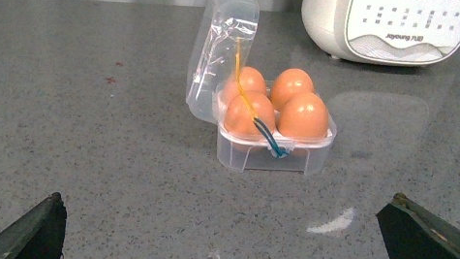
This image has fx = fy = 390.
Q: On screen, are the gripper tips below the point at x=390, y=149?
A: Yes.
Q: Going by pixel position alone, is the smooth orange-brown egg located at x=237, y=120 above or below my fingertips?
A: The smooth orange-brown egg located at x=237, y=120 appears above the fingertips in the 2D image.
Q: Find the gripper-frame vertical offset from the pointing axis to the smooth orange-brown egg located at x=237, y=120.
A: It's 8.5 cm down in the gripper's frame.
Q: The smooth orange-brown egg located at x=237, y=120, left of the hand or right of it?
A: right
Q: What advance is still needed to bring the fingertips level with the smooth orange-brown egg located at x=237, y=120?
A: 19.8 cm or so.
